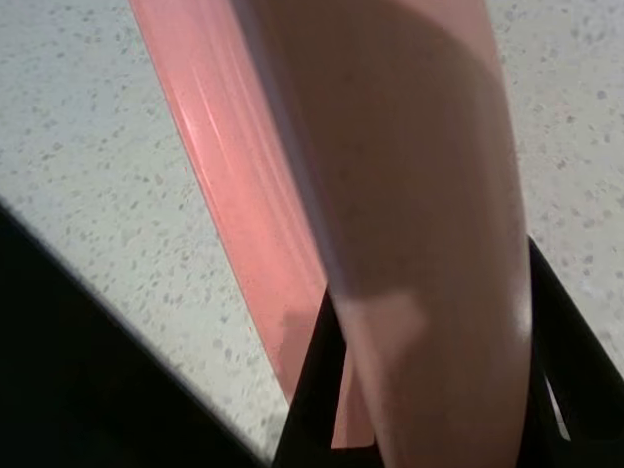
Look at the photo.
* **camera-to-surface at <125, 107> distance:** 348 mm
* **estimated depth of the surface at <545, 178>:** 222 mm
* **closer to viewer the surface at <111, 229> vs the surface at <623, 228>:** The surface at <623, 228>
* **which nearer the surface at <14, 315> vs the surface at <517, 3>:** The surface at <517, 3>
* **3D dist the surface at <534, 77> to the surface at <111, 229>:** 216 mm
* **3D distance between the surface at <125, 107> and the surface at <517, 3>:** 204 mm
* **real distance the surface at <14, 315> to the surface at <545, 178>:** 270 mm
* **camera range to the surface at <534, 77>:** 230 mm
